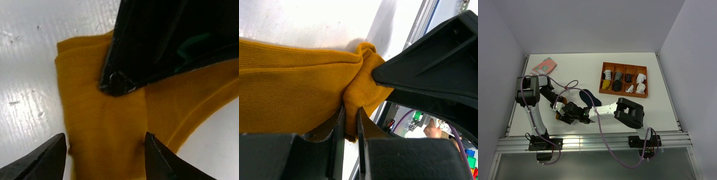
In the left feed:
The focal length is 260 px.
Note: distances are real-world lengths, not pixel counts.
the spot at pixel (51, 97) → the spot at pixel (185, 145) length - 10 centimetres
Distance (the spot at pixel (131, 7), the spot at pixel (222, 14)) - 4 centimetres
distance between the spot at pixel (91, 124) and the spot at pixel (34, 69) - 6 centimetres
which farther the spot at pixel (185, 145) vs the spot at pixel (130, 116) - The spot at pixel (185, 145)
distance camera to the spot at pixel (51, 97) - 17 centimetres
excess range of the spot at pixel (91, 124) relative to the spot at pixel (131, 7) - 3 centimetres
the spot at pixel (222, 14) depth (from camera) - 11 centimetres
